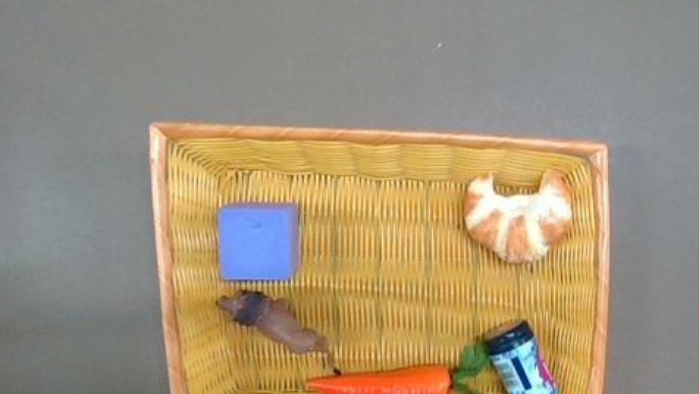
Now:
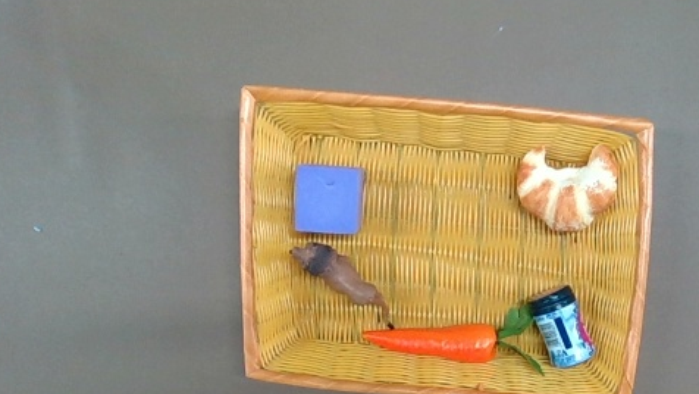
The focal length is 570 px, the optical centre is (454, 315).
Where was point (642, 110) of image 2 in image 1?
[596, 128]
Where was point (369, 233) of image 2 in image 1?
[307, 272]
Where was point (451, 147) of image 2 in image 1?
[391, 176]
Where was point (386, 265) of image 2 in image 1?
[329, 305]
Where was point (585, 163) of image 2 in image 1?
[536, 189]
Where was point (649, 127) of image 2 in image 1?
[603, 149]
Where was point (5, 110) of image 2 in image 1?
out of view
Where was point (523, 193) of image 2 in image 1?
[471, 224]
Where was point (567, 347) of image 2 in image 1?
[526, 388]
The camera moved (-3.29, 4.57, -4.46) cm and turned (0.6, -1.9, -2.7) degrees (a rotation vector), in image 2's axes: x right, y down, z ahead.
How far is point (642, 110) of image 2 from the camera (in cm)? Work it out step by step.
Match in image 1: (596, 128)
Lens distortion: small
Corrected for the turn = (596, 128) rotated by (-0.6, 1.9, 2.7) degrees = (624, 140)
Parallax in y = 140 - 110 = 30 px
Pixels from centre = 140 - 315 = -175 px
Depth = (focal length * move down - pixels from centre * move ahead) / parallax = (570 * 4.57 - (-175) * (-4.46)) / 30 = (2604.9 - 780.5) / 30 = 1824.4 / 30 = 60.8 cm
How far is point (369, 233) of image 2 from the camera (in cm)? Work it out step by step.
Match in image 1: (307, 272)
Lens distortion: small
Corrected for the turn = (307, 272) rotated by (-0.6, 1.9, 2.7) degrees = (329, 272)
Parallax in x = 329 - 369 = -40 px
Pixels from centre = 329 - 454 = -125 px
Depth = (focal length * move right - pixels from centre * move ahead) / parallax = (570 * (-3.29) - (-125) * (-4.46)) / (-40) = (-1875.3 - 557.5) / (-40) = -2432.8 / (-40) = 60.8 cm
